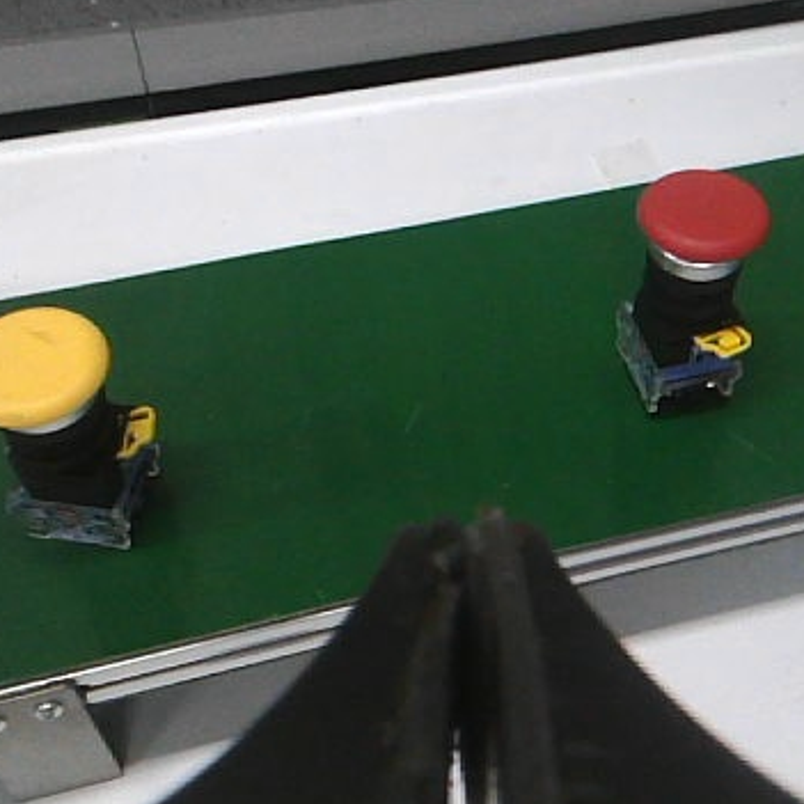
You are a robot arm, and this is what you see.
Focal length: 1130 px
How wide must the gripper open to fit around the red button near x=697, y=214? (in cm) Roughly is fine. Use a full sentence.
The estimated width of the red button near x=697, y=214 is 4 centimetres.
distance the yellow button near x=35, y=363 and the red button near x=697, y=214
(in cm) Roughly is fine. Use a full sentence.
The 3D distance between the yellow button near x=35, y=363 and the red button near x=697, y=214 comes to 19 centimetres.
